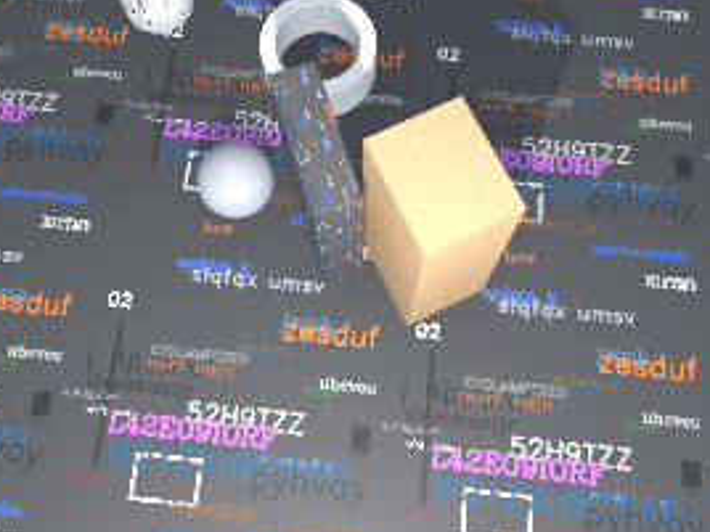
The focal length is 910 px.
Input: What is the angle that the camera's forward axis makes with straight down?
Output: 15°
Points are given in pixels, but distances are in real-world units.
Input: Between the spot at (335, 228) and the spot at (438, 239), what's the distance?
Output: 0.11 meters
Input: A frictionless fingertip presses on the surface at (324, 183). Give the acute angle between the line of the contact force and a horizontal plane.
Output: 90°
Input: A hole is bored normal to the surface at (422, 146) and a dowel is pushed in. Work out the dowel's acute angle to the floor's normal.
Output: 0°
